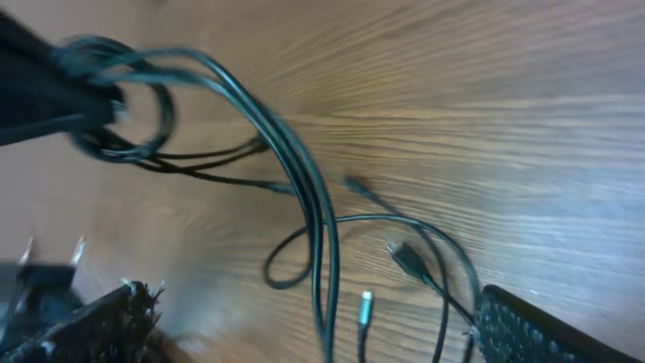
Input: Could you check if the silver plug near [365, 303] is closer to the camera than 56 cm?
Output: yes
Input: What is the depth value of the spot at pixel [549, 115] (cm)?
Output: 23.9
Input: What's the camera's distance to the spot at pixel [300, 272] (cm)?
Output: 35.5
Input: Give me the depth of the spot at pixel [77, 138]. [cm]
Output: 18.9
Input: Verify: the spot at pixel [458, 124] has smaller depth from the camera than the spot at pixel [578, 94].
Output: no
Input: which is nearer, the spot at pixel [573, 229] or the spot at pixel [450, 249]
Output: spot at pixel [573, 229]
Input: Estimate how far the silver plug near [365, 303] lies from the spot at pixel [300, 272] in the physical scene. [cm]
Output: 8.5
